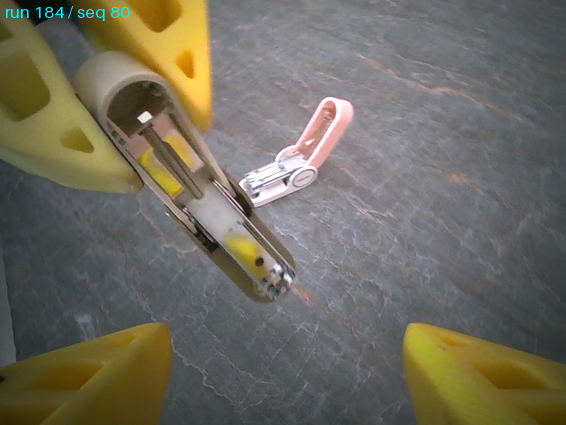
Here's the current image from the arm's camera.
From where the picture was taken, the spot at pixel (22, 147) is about 7 cm away.
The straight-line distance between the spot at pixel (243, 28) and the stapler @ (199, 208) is 37 cm.
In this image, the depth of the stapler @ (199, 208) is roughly 12 cm.
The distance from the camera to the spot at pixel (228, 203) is 13 cm.
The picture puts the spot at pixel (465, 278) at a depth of 25 cm.
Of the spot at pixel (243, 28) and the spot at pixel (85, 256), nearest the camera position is the spot at pixel (85, 256).
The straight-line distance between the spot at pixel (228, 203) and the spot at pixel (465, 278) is 20 cm.
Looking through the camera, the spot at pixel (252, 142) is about 32 cm away.
